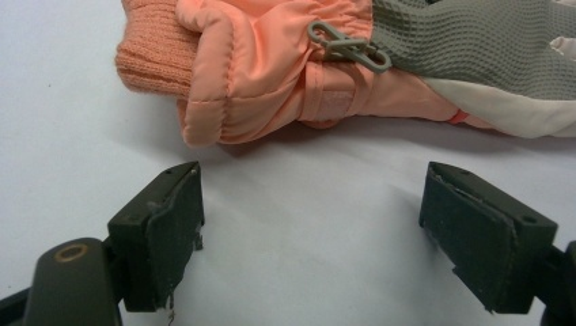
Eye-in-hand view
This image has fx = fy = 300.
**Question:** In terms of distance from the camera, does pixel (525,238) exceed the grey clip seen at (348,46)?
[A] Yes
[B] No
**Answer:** B

